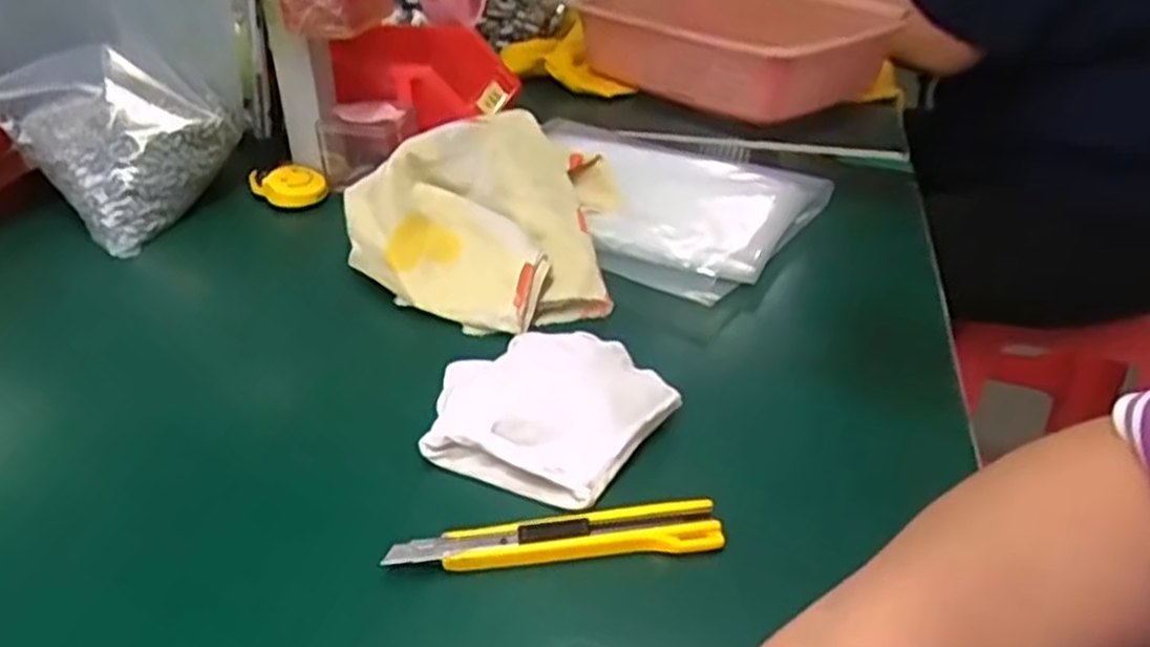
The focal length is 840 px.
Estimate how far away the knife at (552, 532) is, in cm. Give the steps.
Edge pixels: (388, 550), (721, 523)
Physical size across the view ≈ 13.7 cm
Apparent size = √((721 - 388)² + (550 - 523)²) = 334 px
Distance = focal length × physical size / apparent size = 840 × 13.7 / 334 = 34.5 cm
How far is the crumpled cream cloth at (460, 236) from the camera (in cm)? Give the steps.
Edge pixels: (343, 204), (612, 204)
Physical size across the view ≈ 16.5 cm
Apparent size = 612 - 343 = 269 px
Distance = focal length × physical size / apparent size = 840 × 16.5 / 269 = 51.5 cm
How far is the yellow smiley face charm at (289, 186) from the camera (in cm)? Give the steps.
Edge pixels: (249, 187), (329, 187)
Physical size across the view ≈ 5.9 cm
Apparent size = 329 - 249 = 80 px
Distance = focal length × physical size / apparent size = 840 × 5.9 / 80 = 62.0 cm
